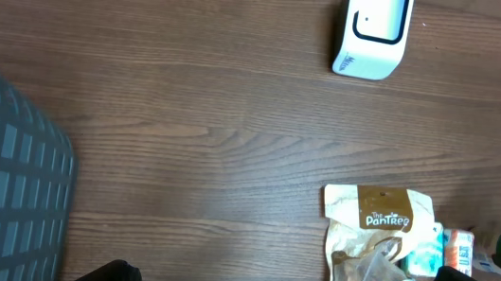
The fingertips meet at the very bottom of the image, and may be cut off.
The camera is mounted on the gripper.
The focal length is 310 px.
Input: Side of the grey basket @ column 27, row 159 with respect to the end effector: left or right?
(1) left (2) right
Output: (1) left
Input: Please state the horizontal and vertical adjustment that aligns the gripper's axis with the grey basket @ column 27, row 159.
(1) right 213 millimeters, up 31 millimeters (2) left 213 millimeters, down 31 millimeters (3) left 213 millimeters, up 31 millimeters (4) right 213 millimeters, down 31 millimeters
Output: (2) left 213 millimeters, down 31 millimeters
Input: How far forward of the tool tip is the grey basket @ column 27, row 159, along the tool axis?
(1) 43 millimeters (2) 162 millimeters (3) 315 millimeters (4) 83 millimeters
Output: (2) 162 millimeters
